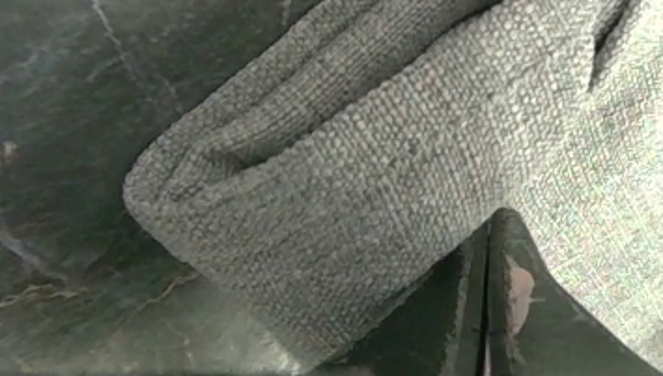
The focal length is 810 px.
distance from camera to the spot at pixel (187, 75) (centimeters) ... 10.7
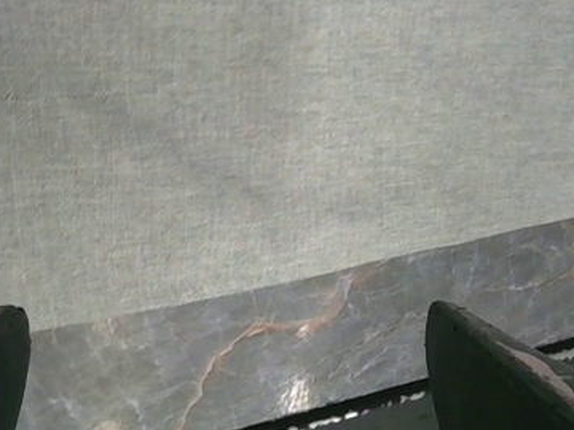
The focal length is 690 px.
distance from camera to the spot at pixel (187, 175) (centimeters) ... 24.7
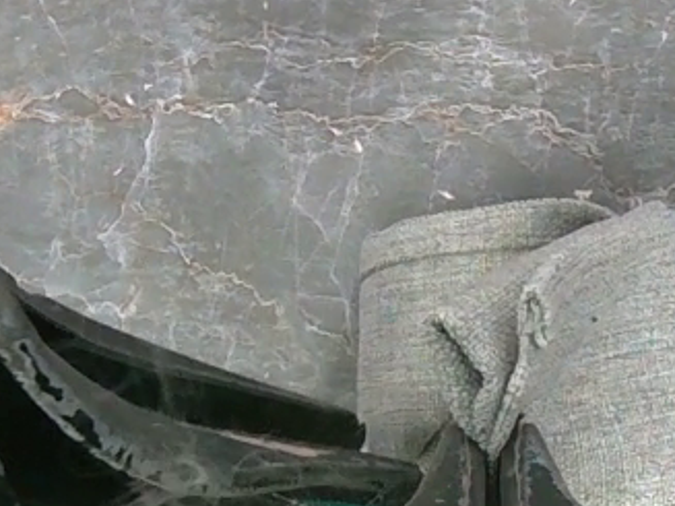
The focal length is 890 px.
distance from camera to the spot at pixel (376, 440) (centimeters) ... 18.6
